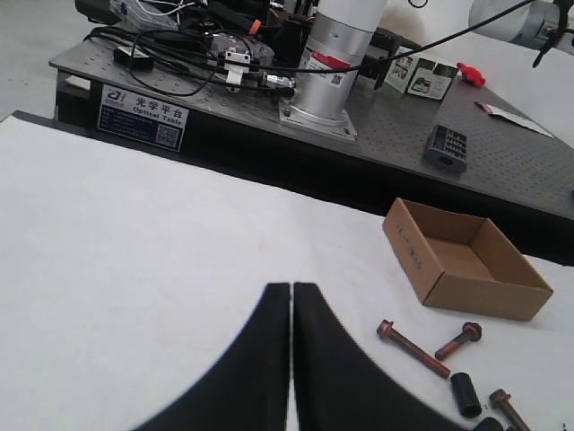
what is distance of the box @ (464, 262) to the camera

23.7 inches.

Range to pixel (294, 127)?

26.3 inches.

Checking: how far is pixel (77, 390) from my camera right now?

11.6 inches.

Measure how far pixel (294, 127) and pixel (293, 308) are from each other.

22.9 inches.

